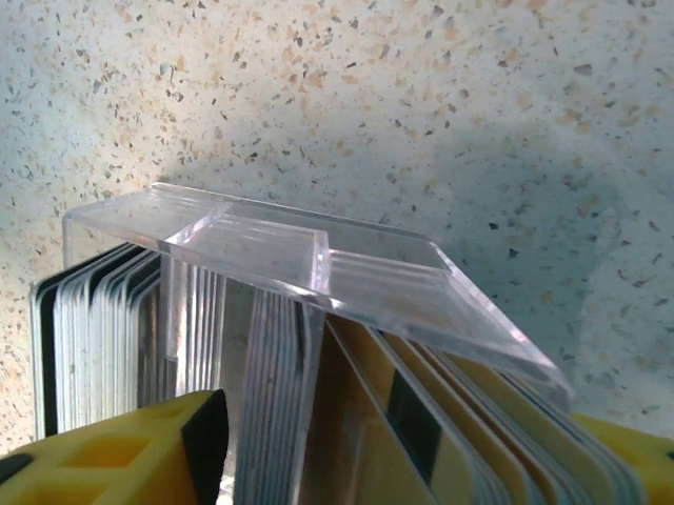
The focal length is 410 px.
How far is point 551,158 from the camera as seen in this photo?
0.098 m

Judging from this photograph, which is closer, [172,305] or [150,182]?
[172,305]

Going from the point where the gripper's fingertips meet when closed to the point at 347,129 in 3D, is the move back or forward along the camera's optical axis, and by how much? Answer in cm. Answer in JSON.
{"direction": "forward", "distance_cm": 2.0}

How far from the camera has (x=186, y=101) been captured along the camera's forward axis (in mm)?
126

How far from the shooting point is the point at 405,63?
0.343 ft

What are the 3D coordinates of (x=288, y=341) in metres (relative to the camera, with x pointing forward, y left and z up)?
(0.082, 0.010, -0.017)

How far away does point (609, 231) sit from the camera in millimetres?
98

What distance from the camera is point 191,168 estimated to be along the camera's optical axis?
0.428 feet

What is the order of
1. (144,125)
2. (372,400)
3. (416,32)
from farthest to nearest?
(144,125) > (416,32) > (372,400)

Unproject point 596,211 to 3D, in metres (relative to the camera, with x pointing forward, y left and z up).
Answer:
(0.098, -0.062, 0.011)

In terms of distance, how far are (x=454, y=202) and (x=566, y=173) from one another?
0.088ft

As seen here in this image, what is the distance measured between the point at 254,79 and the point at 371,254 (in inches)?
2.41

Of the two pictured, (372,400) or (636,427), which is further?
(636,427)

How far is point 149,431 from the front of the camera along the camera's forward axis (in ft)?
0.235

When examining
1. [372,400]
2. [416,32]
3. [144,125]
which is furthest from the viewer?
[144,125]

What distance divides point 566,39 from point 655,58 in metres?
0.019

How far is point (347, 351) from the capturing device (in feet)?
0.286

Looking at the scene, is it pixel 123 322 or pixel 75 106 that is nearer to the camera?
pixel 123 322

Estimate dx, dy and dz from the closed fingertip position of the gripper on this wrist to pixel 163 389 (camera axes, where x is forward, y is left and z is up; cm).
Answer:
(0.1, 4.1, 0.4)

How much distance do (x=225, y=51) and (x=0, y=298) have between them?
0.145 metres

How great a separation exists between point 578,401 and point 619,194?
5.4 cm

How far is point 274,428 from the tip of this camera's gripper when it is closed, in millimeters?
17

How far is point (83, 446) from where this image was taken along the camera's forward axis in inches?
2.67

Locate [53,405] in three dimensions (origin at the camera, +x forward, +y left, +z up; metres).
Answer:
(0.085, 0.060, -0.031)

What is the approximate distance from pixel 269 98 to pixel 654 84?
94 millimetres

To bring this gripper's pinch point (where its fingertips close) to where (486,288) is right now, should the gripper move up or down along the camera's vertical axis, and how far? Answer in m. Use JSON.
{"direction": "up", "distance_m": 0.026}

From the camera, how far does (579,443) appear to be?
63 mm
